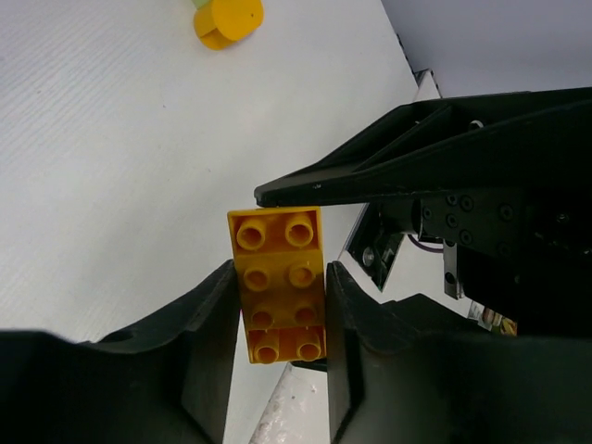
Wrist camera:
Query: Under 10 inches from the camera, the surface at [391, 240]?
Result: no
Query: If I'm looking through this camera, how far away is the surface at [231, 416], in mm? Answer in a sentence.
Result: Along the camera's viewing axis, the surface at [231, 416] is 371 millimeters out.
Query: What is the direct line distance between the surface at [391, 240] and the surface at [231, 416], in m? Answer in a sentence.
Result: From the surface at [391, 240] to the surface at [231, 416] it is 0.348 meters.
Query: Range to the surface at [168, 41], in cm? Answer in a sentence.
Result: The range from the camera to the surface at [168, 41] is 31.0 centimeters.
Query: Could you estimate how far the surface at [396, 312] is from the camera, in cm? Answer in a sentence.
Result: The camera sees the surface at [396, 312] at a depth of 16.3 centimeters.
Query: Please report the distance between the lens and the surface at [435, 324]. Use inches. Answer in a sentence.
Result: Looking through the camera, the surface at [435, 324] is about 6.1 inches away.
